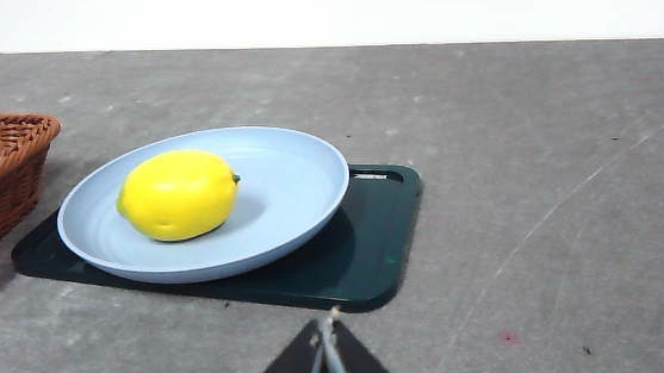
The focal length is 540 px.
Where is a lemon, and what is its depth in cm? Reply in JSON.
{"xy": [178, 196], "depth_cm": 33.6}
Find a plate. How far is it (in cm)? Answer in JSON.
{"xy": [295, 174], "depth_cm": 41.6}
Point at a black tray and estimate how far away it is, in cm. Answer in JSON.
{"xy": [351, 266], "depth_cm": 33.5}
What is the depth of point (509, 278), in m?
0.321
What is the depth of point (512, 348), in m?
0.276
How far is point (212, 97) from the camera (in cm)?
62.5
